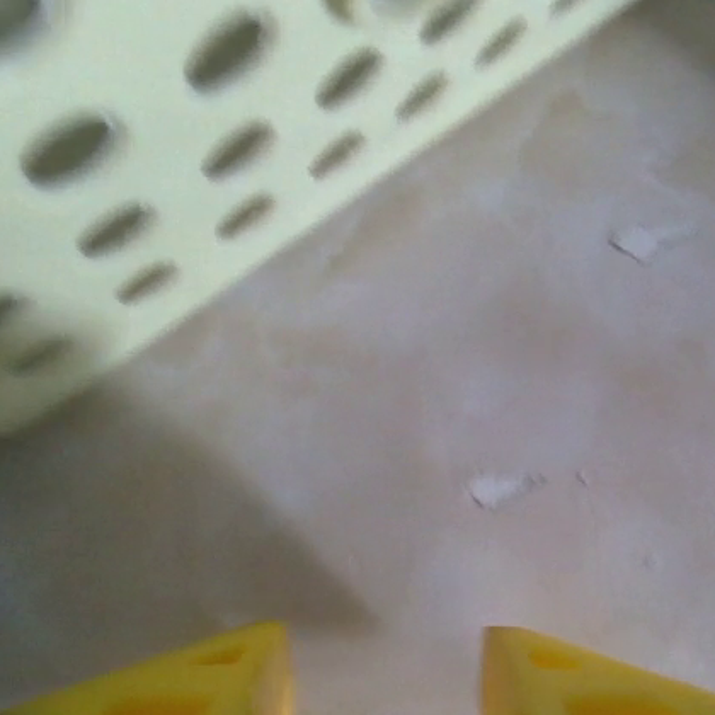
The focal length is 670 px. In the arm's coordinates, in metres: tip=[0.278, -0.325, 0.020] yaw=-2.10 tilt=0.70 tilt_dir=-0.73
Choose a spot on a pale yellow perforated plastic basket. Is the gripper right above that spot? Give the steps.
Pale yellow perforated plastic basket: pixel (72, 169)
Going straight down, the gripper lands at: (380, 654)
Gap right in the image: about -0.034 m
Gap up in the image: about 0.043 m
Image right, in the arm's axes = (cos(yaw), sin(yaw)) = (cos(-2.10), sin(-2.10)) = (-0.505, -0.863)
Image up, in the arm's axes = (-sin(yaw), cos(yaw)) = (0.863, -0.505)
Move = gap right * image right + gap up * image up = -0.034 * (-0.505, -0.863) + 0.043 * (0.863, -0.505) = (0.054, 0.008) m
New position = tip + move = (0.278, -0.325) + (0.054, 0.008) = (0.332, -0.317) m
Length of the move = sqrt(0.054^2 + 0.008^2) = 0.055 m
Lined up (within 0.02 m)? 0.055 >= 0.02, so no
